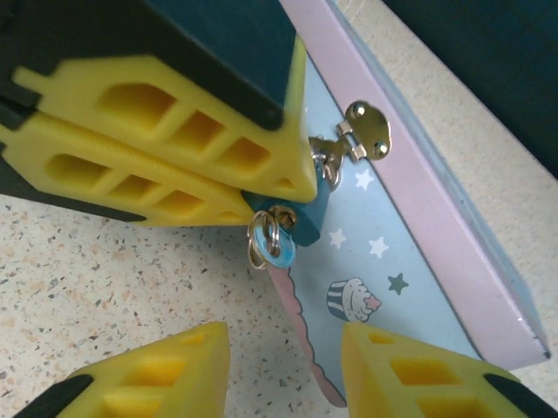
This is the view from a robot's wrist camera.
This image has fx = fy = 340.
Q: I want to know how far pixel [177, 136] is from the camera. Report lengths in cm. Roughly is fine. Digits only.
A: 6
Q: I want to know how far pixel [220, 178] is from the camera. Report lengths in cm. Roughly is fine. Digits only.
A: 8
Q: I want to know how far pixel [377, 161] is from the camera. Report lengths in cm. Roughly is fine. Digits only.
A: 11
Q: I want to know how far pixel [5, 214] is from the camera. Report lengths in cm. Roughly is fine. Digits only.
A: 16
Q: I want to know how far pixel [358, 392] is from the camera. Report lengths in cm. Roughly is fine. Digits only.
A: 8
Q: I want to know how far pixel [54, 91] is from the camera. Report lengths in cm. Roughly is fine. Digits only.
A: 5
